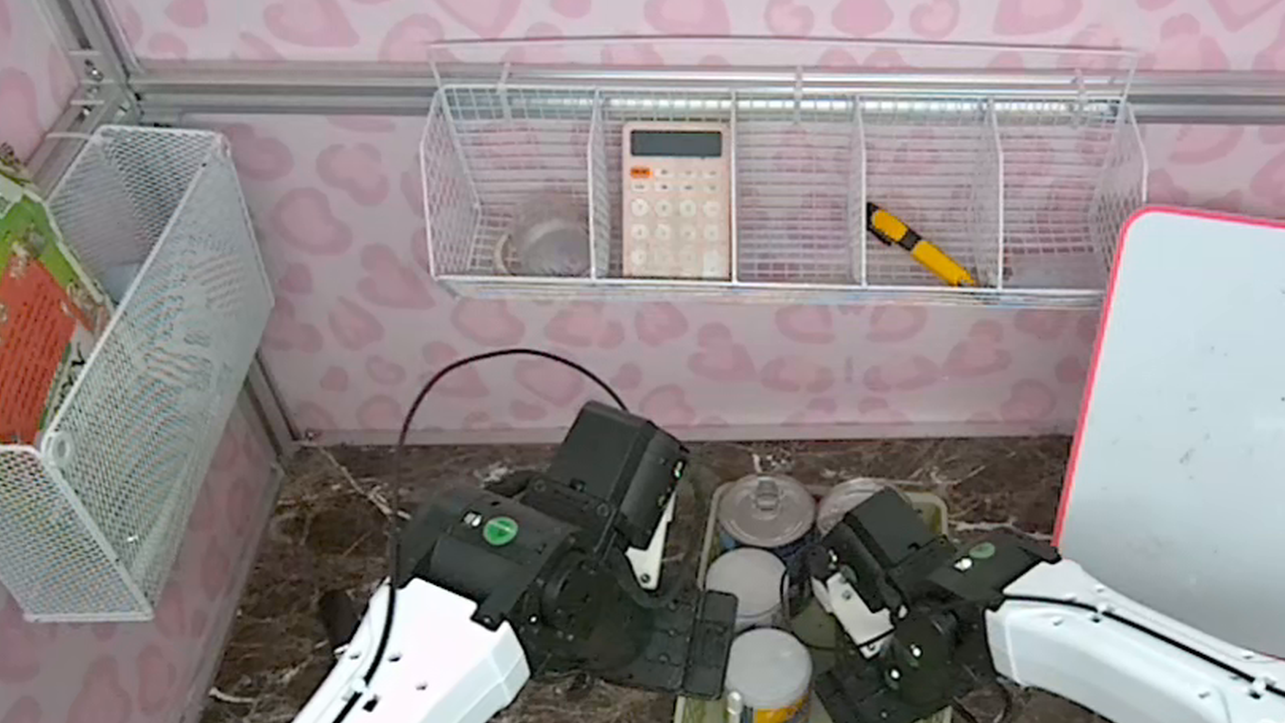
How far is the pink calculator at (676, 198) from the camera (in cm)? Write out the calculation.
True size: about 12.7 cm
Edges: (676, 118), (676, 277)
Apparent size = 277 - 118 = 159 px
Focal length: about 1190 px
Depth = focal length * true size / apparent size = 1190 * 12.7 / 159 = 95.1 cm
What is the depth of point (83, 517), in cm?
73.7
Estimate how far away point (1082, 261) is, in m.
1.02
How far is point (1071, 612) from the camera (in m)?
0.64
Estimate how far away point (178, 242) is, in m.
0.82
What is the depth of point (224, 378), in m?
0.93
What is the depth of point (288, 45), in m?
0.96
